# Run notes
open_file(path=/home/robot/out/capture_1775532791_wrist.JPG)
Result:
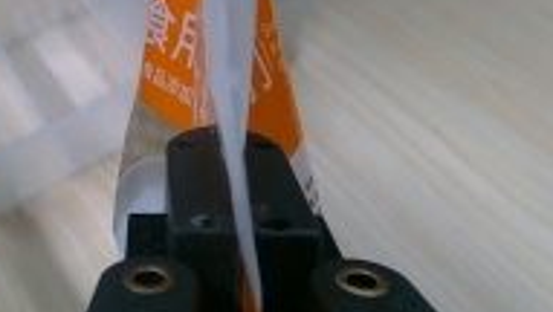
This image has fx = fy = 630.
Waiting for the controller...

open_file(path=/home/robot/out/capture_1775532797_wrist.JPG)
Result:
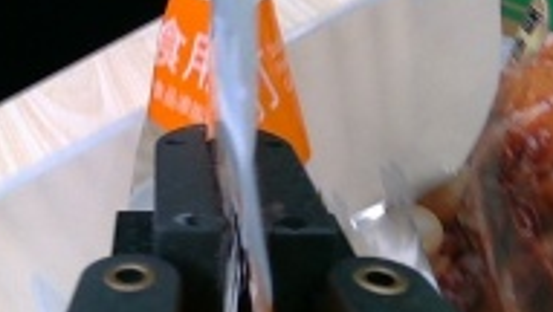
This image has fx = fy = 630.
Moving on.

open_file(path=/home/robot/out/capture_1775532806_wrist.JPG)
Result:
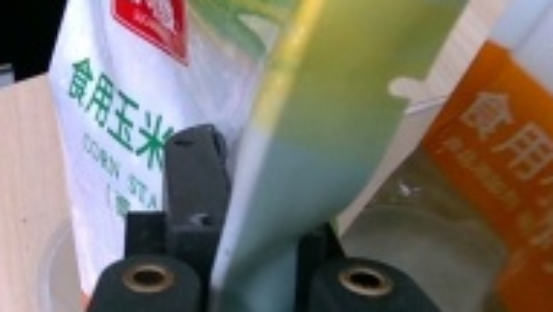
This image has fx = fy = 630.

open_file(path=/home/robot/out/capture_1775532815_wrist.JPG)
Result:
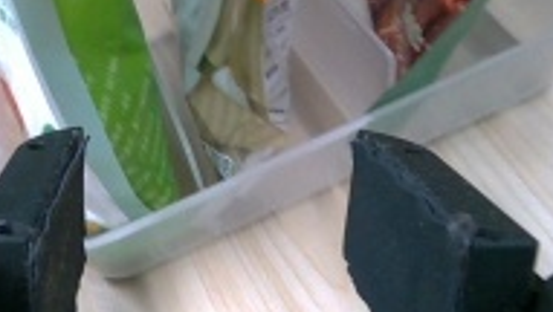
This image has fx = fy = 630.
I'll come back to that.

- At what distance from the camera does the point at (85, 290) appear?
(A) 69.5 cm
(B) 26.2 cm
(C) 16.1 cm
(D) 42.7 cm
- (B) 26.2 cm
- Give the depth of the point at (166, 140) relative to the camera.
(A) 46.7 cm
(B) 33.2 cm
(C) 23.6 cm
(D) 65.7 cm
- (C) 23.6 cm
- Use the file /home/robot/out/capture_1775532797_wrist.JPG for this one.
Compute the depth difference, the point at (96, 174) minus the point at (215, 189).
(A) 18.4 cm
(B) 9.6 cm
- (B) 9.6 cm
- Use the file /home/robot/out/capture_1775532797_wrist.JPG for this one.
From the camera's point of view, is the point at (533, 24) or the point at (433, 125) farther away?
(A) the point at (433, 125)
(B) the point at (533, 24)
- (A) the point at (433, 125)
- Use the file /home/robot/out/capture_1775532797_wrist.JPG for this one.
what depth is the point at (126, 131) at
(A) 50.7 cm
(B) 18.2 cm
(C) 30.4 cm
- (B) 18.2 cm
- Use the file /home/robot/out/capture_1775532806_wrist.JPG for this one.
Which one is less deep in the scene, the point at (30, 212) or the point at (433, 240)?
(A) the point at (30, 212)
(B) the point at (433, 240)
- (B) the point at (433, 240)
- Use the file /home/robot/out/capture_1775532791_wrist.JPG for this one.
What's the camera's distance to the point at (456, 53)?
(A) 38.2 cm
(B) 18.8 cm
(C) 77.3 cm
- (A) 38.2 cm
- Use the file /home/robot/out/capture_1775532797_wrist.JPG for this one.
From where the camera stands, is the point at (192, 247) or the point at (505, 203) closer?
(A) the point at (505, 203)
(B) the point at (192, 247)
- (B) the point at (192, 247)
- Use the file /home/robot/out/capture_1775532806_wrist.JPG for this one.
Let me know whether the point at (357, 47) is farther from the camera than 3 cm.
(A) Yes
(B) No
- (A) Yes
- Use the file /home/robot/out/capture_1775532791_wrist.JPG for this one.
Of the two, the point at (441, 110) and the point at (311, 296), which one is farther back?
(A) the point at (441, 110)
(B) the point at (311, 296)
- (A) the point at (441, 110)
